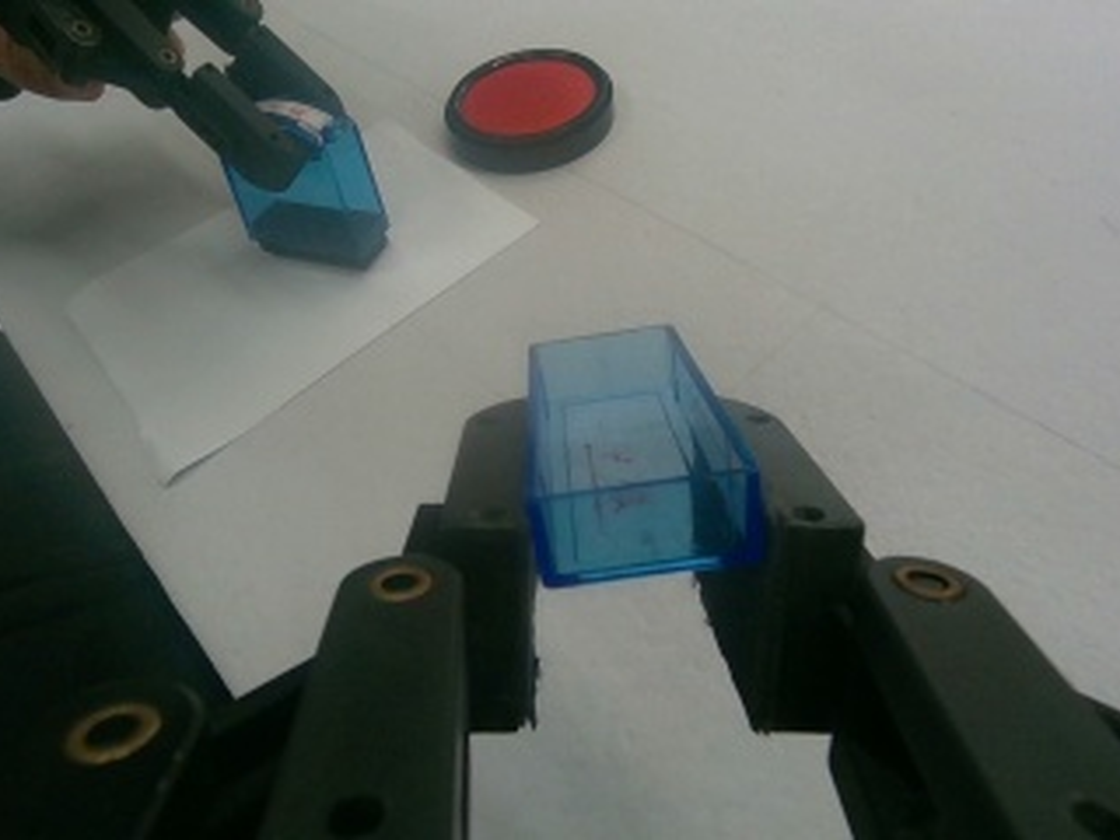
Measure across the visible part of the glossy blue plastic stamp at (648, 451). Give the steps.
True span ≈ 2.5 cm
Opposite edges: (531, 465), (743, 441)
Span in pixels = √((743 - 531)² + (465 - 441)²) = 213 px
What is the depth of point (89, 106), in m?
0.376
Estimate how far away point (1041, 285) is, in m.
0.231
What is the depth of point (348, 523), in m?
0.217
